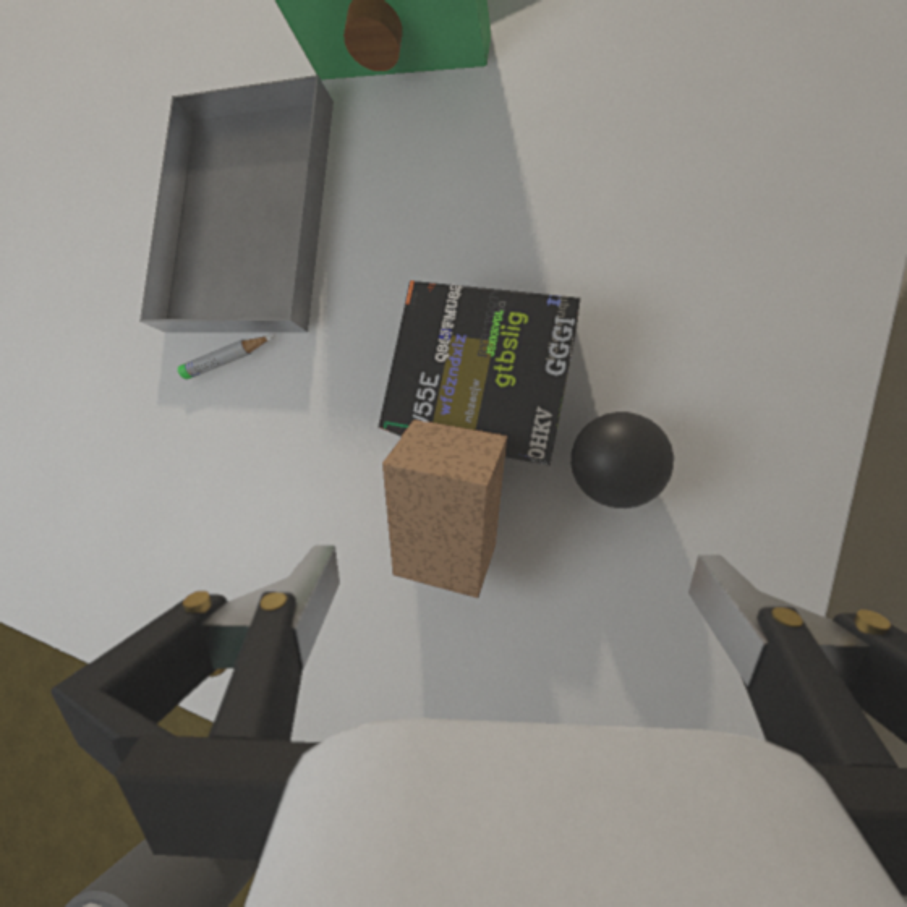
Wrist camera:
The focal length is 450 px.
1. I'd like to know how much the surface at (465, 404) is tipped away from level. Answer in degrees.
0°.
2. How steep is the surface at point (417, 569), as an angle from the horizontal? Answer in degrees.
40°.
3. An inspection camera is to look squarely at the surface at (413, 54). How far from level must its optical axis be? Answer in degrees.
0°.
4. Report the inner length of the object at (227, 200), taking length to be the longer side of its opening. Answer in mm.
189 mm.
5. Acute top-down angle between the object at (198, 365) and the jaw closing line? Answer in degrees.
18°.
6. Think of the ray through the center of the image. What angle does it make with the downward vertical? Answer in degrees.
14°.
